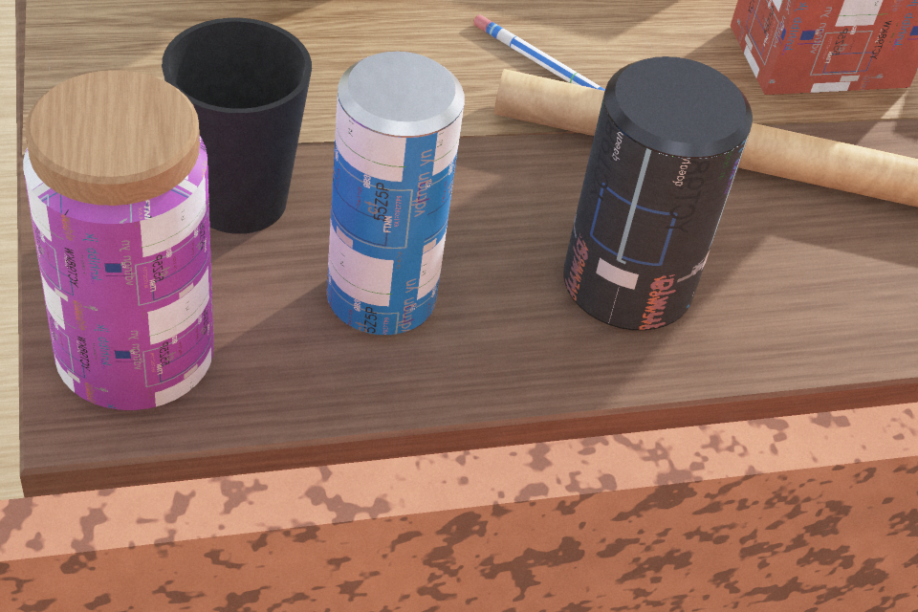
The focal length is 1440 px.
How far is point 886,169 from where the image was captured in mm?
764

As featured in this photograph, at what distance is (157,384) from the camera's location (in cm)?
62.4

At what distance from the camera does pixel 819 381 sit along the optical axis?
693 mm

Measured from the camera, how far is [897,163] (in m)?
0.765

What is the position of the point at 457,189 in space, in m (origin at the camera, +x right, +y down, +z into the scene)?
(-0.001, -0.061, 0.755)

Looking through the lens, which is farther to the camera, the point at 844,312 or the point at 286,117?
the point at 844,312

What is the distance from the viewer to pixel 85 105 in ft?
1.831

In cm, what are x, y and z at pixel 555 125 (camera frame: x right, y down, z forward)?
(5.2, -9.8, 78.4)

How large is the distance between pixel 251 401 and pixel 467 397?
9.9 cm

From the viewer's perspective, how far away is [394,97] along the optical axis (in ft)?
1.947

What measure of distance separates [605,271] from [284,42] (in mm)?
188

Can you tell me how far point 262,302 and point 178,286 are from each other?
10.4 cm

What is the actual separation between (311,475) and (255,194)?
29.8cm

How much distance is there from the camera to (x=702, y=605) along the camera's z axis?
0.499m

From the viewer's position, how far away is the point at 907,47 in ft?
2.705

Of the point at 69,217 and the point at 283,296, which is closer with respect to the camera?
the point at 69,217

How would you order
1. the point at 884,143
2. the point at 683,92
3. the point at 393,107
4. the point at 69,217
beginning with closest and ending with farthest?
the point at 69,217 < the point at 393,107 < the point at 683,92 < the point at 884,143
